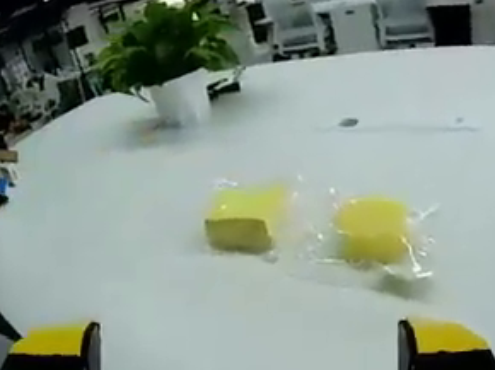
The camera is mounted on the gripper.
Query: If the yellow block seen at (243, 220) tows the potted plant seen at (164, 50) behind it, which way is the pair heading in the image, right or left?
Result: right
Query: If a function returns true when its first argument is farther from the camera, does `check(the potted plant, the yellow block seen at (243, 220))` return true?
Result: yes
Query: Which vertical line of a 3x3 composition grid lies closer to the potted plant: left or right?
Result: left
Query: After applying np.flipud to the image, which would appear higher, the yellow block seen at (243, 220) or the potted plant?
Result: the yellow block
